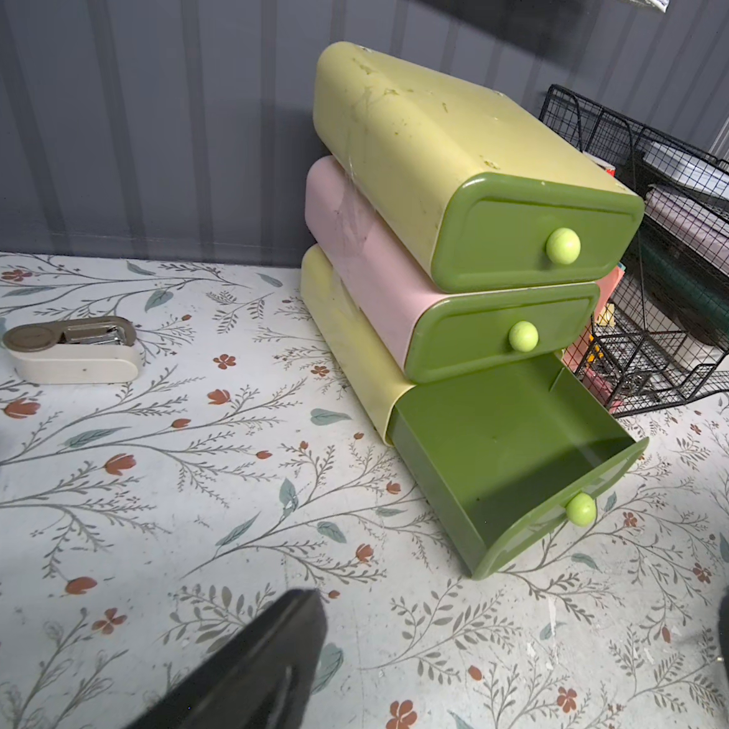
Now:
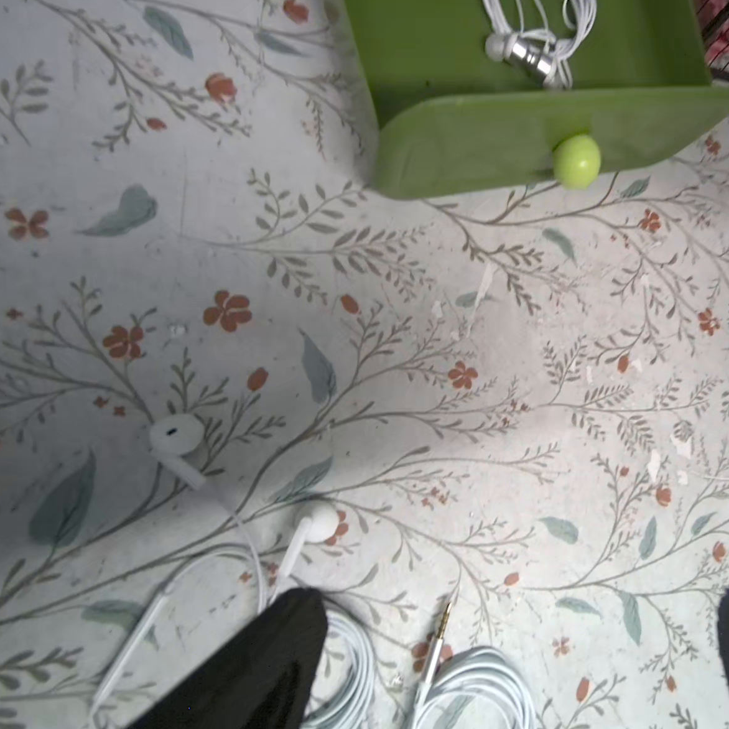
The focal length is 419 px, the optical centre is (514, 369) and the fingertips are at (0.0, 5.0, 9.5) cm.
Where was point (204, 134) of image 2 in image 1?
[361, 587]
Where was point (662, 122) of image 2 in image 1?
[615, 468]
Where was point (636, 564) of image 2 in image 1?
out of view
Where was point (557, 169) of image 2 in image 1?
[569, 517]
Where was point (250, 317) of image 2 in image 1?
[416, 716]
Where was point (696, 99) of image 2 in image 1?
[629, 452]
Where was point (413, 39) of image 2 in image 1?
[460, 475]
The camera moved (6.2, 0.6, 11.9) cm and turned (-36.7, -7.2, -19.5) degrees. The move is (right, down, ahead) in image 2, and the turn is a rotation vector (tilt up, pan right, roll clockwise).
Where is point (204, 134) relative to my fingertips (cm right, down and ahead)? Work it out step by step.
Match in image 1: (361, 587)
Lens distortion: small
Corrected for the turn = (361, 587) rotated by (36.7, 7.2, 19.5) degrees = (414, 256)
Parallax in x = 414 - 204 = 210 px
Pixels from centre = 414 - 514 = -100 px
Depth = (focal length × move right - pixels from centre × move ahead) / parallax = (419 × 6.2 - (-100) × 11.9) / 210 = (2597.8 - (-1190)) / 210 = 3787.8 / 210 = 18.0 cm
Right of the camera ≈ -13.4 cm
Down from the camera ≈ -9.5 cm
Offset = (right, down, depth) - fingertips = (-13.4, -9.5, 18.0) - (0.0, 5.0, 9.5) = (-13.4, -14.5, 8.5) cm
Between the fingers? no
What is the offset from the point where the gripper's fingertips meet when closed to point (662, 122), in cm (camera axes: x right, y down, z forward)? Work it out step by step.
Match in image 1: (615, 468)
Lens distortion: small, but non-square pixels can throw off triangulation
Depth ≈ 21.7 cm
Right of the camera ≈ 7.6 cm
Down from the camera ≈ -12.0 cm
Offset = (right, down, depth) - fingertips = (7.6, -12.0, 21.7) - (0.0, 5.0, 9.5) = (7.6, -17.0, 12.2) cm
Between the fingers? no
